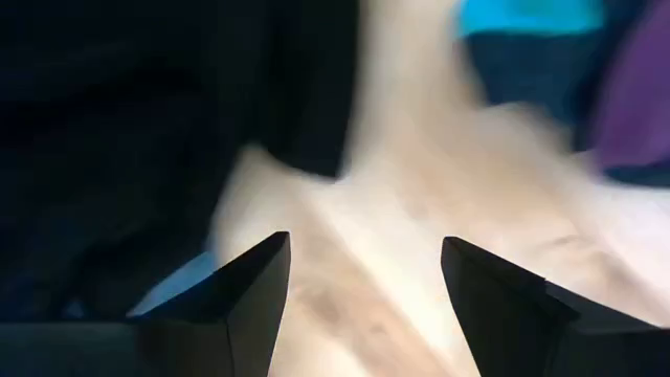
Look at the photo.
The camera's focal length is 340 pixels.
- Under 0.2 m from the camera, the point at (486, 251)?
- Yes.
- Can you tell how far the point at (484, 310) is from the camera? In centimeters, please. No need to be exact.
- It's roughly 8 cm from the lens.
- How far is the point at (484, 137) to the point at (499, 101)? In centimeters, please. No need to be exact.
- 2 cm or so.
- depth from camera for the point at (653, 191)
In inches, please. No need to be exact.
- Its depth is about 5 in.
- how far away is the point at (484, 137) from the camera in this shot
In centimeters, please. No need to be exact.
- Approximately 14 cm.
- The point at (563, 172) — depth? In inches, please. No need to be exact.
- I'd say 5 in.
